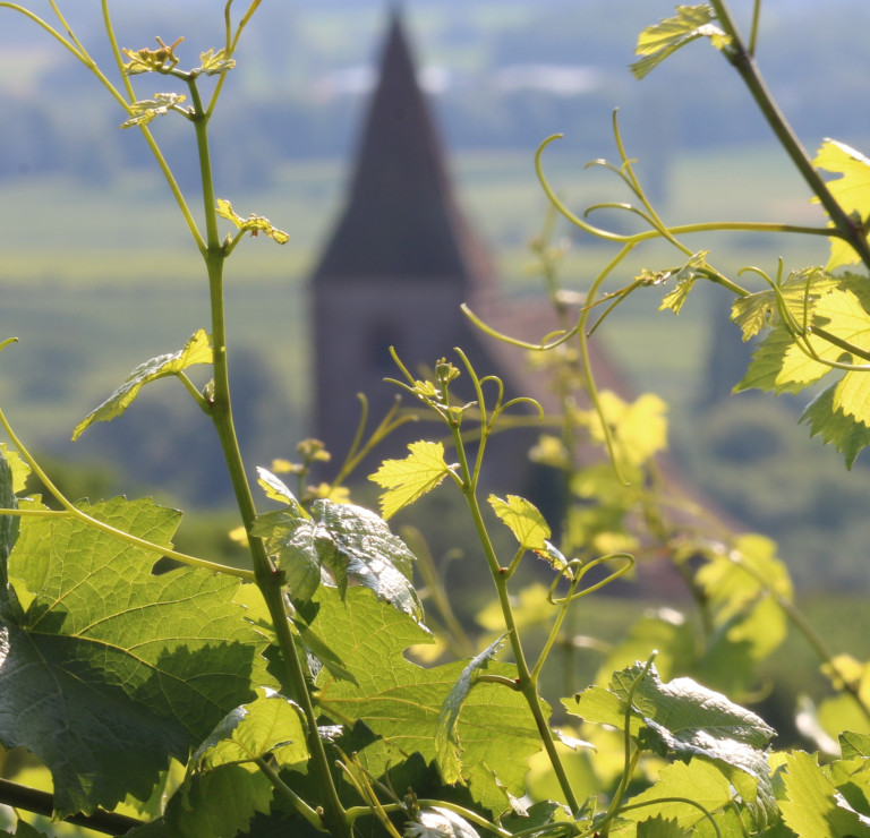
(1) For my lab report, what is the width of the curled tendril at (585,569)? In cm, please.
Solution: Best guess: 2 centimetres.
